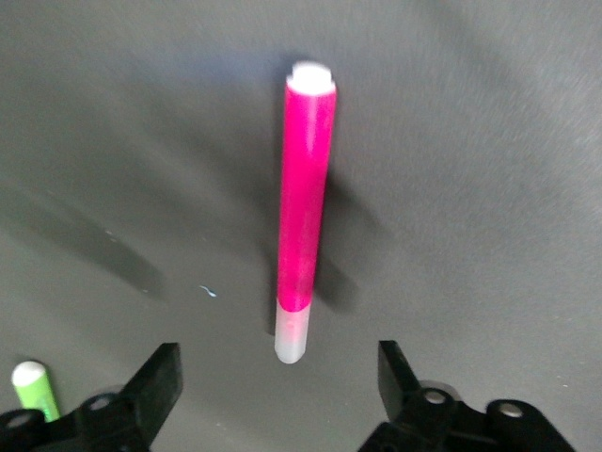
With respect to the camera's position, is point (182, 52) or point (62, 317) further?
point (62, 317)

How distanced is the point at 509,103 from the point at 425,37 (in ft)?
0.112

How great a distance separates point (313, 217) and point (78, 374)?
0.642 feet

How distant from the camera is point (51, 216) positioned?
15.8 centimetres

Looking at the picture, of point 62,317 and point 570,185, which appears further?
point 62,317

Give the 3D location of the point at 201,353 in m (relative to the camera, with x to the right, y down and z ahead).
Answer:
(-0.056, 0.068, 0.200)

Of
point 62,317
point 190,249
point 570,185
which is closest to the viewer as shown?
point 570,185

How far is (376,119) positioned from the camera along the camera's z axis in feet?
0.396

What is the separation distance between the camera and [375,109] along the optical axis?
0.119 meters

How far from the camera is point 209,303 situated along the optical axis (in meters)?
0.177

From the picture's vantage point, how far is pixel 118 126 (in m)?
0.132

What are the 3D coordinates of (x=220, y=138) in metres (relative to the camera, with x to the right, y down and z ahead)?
(-0.030, -0.033, 0.130)

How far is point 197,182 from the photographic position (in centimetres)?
14.1

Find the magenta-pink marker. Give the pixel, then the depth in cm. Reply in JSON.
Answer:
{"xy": [306, 207], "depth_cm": 12.8}

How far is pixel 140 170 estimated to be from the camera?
5.55 inches

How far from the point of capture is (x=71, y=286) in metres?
0.182

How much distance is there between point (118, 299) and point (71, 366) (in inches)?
3.09

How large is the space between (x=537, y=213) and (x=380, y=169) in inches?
2.38
